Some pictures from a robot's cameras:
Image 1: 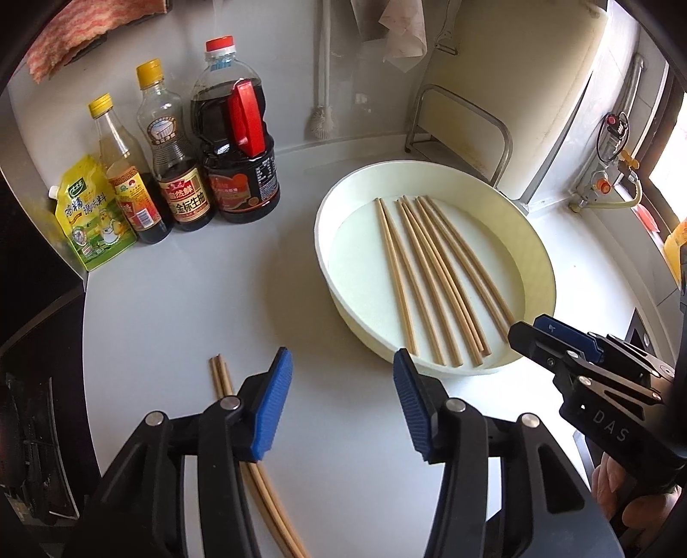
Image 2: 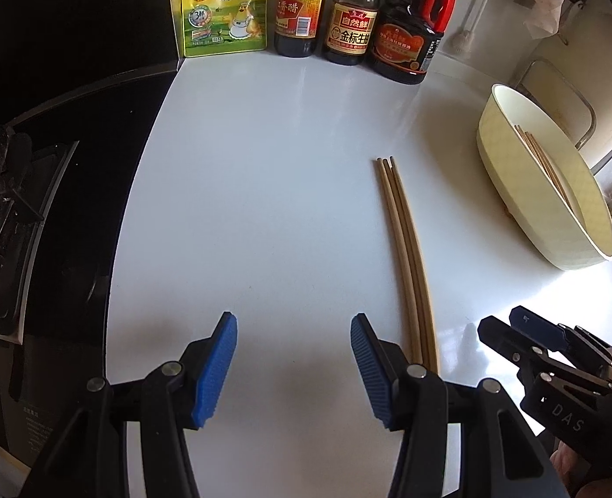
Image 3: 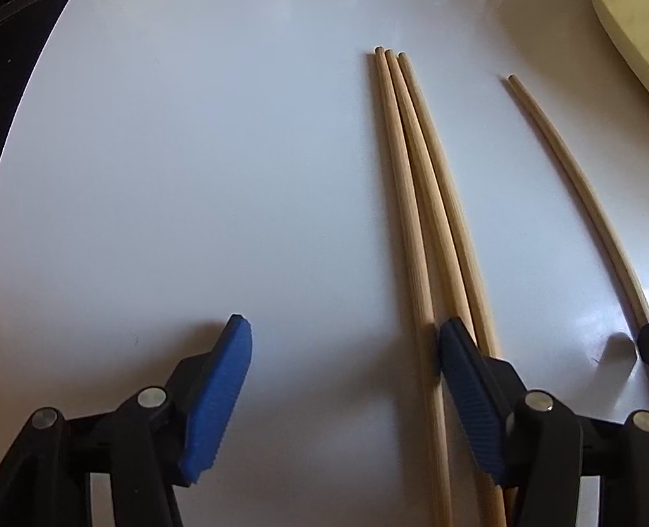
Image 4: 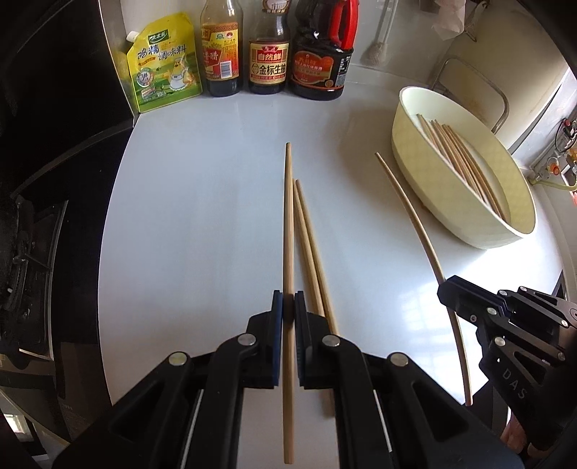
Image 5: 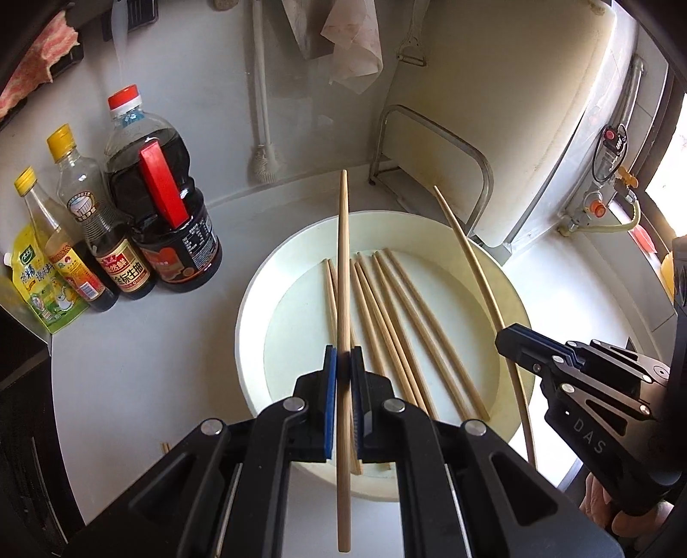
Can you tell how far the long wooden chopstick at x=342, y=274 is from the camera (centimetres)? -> Approx. 14.7 cm.
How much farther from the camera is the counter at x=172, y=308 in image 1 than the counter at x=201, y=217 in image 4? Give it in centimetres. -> 7.1 cm.
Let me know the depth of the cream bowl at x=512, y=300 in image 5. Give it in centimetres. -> Approx. 25.0 cm.
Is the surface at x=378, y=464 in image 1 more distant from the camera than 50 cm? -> No.
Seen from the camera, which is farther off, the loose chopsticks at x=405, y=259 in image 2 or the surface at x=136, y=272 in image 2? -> The loose chopsticks at x=405, y=259 in image 2.
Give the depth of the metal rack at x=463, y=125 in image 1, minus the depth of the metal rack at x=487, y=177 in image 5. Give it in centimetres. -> 9.0 cm.
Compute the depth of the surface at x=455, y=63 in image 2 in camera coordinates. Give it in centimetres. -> Approx. 37.1 cm.
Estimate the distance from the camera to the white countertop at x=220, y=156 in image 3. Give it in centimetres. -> Approx. 15.3 cm.
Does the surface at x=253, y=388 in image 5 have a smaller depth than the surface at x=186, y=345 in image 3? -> No.
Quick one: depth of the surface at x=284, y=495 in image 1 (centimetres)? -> Approx. 18.8 cm.
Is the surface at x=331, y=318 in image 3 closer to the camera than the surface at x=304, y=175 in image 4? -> Yes.
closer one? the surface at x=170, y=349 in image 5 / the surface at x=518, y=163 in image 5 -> The surface at x=518, y=163 in image 5.
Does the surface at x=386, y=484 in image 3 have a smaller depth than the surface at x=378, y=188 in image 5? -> Yes.
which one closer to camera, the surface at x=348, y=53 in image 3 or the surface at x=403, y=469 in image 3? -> The surface at x=403, y=469 in image 3.
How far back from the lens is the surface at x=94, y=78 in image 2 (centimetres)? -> Approx. 24.7 cm.
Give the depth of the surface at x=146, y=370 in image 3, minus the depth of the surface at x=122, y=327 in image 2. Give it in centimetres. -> -2.1 cm.
